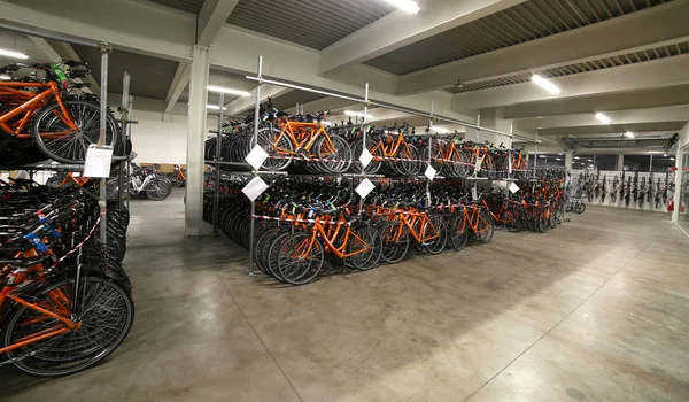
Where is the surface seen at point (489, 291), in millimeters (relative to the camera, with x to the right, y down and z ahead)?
(1677, 1040, 3666)

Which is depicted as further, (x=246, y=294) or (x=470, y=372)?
(x=246, y=294)

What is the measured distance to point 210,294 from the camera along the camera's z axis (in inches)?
127

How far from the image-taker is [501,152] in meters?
7.79

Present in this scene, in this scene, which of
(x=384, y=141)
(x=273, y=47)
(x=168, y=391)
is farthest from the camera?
(x=273, y=47)

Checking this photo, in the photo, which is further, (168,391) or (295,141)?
(295,141)

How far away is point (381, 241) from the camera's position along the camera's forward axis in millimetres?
4340

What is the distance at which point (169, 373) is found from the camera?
1.97m

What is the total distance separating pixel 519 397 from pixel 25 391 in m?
2.85

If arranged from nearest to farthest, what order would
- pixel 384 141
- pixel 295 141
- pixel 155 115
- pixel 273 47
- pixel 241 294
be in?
pixel 241 294 → pixel 295 141 → pixel 384 141 → pixel 273 47 → pixel 155 115

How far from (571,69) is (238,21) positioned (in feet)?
23.6

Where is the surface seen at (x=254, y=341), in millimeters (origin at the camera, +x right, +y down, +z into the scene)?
(-676, 1055, 2383)

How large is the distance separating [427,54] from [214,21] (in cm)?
423

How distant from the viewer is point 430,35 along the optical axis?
4629 mm

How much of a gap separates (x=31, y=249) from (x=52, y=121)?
3.32 ft

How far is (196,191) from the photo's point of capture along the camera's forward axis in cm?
569

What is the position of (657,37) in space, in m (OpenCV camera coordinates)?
(4.35, -2.28, 4.42)

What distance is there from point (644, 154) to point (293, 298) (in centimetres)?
2206

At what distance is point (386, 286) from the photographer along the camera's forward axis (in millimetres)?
3645

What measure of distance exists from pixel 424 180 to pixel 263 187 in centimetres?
403

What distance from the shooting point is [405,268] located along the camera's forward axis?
4.41 meters

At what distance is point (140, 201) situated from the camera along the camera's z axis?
10109mm

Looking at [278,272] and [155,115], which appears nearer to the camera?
[278,272]
